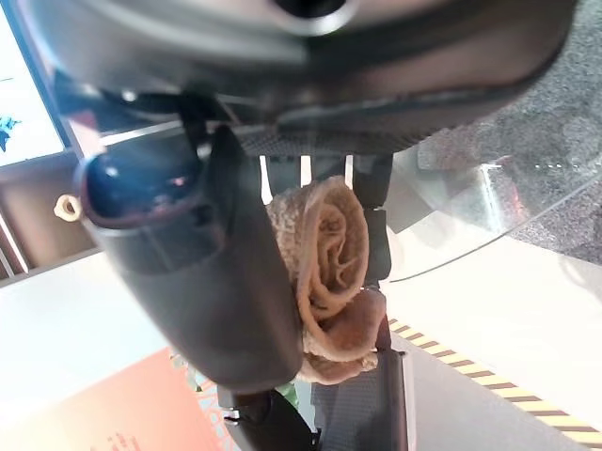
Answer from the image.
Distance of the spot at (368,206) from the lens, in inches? Estimated at 5.6 in.
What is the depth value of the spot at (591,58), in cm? Its depth is about 43.7 cm.
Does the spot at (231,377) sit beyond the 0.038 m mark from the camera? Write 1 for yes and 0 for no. 1
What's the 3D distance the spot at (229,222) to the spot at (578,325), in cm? roughly 78.7 cm
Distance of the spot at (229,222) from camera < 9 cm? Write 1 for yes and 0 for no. 1
